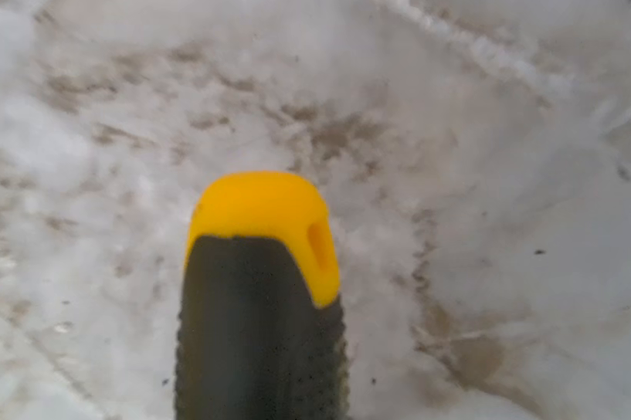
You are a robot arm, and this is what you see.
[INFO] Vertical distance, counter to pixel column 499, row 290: 0.000 metres.
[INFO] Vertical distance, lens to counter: 0.128 metres.
